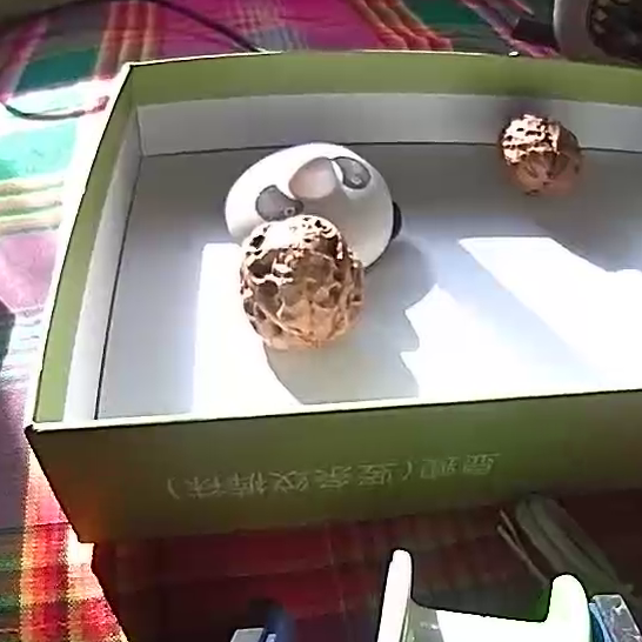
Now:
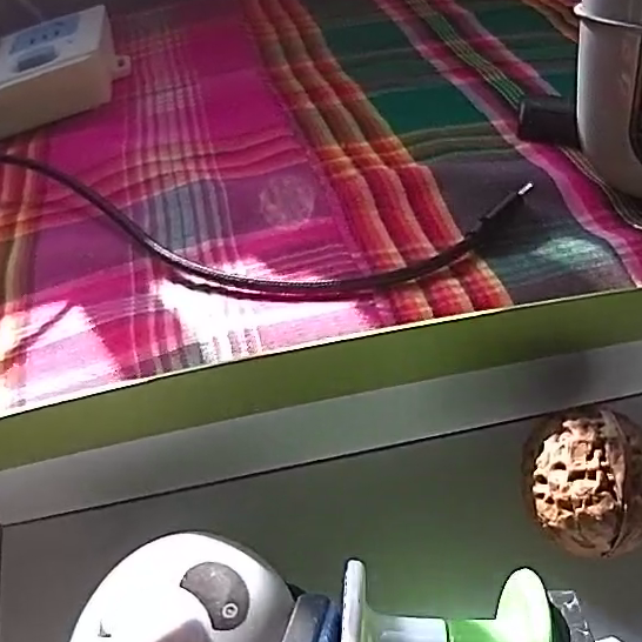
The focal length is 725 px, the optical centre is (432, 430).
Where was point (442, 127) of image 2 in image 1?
[458, 25]
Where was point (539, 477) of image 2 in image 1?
[507, 138]
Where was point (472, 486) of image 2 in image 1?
[464, 165]
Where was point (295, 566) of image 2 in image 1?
hidden
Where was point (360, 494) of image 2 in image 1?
[393, 160]
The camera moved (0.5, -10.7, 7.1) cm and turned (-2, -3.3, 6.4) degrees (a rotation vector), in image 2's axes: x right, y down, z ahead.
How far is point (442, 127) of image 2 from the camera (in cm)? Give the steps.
Same point in image 1: (458, 25)
Lens distortion: too large to triangulate
Estimated depth ≈ 24.4 cm
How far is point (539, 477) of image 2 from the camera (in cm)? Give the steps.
Same point in image 1: (507, 138)
Lens distortion: too large to triangulate
Estimated depth ≈ 13.1 cm
